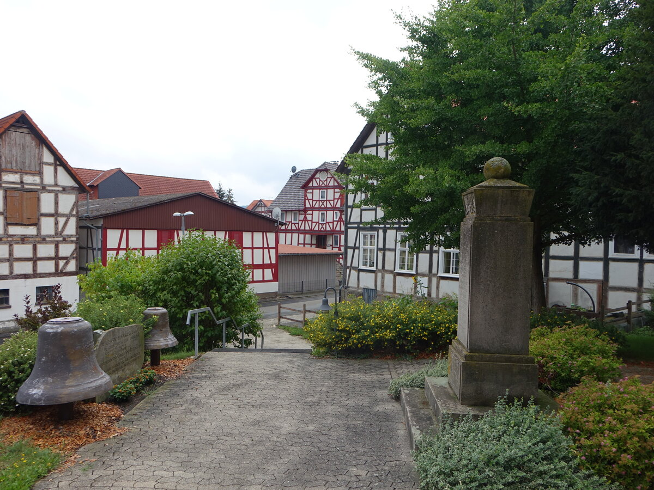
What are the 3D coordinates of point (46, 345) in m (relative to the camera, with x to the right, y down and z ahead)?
(-3.14, 1.13, 5.41)

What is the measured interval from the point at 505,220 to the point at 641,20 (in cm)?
570

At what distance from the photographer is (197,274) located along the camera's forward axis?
1079 cm

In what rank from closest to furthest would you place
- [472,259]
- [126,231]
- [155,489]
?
[155,489]
[472,259]
[126,231]

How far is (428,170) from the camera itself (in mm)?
9719

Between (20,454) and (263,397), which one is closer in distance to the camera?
(20,454)

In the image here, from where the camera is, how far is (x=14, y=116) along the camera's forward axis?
21.2 metres

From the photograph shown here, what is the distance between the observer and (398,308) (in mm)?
10133

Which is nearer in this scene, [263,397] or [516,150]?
[263,397]

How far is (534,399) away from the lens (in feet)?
17.2

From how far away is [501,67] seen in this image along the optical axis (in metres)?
9.48

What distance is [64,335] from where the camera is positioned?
546 centimetres

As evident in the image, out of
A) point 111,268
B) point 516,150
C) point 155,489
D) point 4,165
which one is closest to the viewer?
point 155,489

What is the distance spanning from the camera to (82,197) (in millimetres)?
38250

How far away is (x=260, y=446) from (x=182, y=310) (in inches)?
237

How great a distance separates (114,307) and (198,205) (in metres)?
20.9

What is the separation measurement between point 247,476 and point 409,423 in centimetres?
195

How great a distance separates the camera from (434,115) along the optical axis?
33.2ft

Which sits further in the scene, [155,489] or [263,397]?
[263,397]

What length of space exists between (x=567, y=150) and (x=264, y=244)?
79.5 feet

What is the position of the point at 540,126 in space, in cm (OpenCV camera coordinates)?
(419, -234, 949)

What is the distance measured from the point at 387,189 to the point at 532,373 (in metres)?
6.69

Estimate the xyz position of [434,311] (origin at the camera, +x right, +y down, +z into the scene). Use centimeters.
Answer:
(225, 140, 1010)
